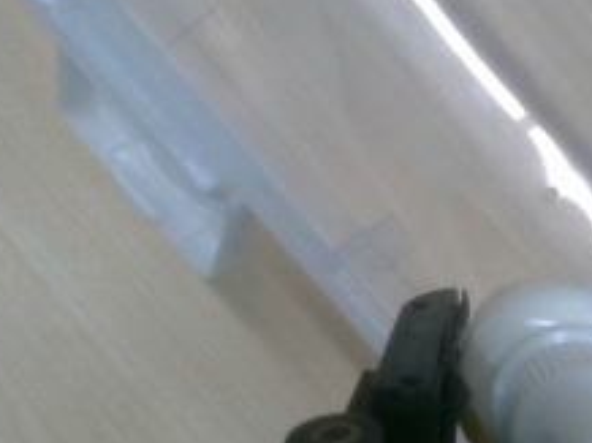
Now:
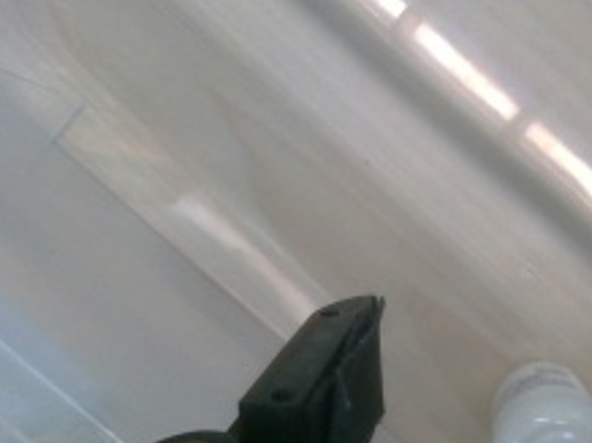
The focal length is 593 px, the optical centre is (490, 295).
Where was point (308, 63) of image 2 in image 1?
[403, 2]
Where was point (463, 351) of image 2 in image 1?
[492, 249]
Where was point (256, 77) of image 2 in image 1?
[360, 6]
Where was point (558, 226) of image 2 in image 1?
[581, 162]
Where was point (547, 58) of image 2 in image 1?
[590, 30]
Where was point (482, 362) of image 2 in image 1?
[506, 260]
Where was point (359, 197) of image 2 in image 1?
[428, 113]
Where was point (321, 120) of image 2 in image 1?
[407, 48]
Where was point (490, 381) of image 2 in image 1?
[510, 277]
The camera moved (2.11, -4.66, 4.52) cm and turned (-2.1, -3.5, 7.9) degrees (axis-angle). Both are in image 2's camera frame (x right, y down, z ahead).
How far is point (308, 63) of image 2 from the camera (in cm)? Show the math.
In image 1: (403, 2)
Lens distortion: small
With the camera's turn undone = (403, 2) rotated by (2.1, 3.5, -7.9) degrees = (397, -10)
Parallax in x = 397 - 308 = 89 px
Pixels from centre = 397 - 490 = -93 px
Depth = (focal length × move right - pixels from centre × move ahead) / parallax = (593 × 2.11 - (-93) × 4.52) / 89 = (1251.23 - (-420.36)) / 89 = 1671.59 / 89 = 18.8 cm
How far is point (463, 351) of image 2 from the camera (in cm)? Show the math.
In image 1: (492, 249)
Lens distortion: small
With the camera's turn undone = (492, 249) rotated by (2.1, 3.5, -7.9) degrees = (520, 225)
Parallax in y = 225 - 351 = -126 px
Pixels from centre = 225 - 295 = -70 px
Depth = (focal length × move down - pixels from centre × move ahead) / parallax = (593 × (-4.66) - (-70) × 4.52) / (-126) = (-2763.38 - (-316.4)) / (-126) = -2446.98 / (-126) = 19.4 cm
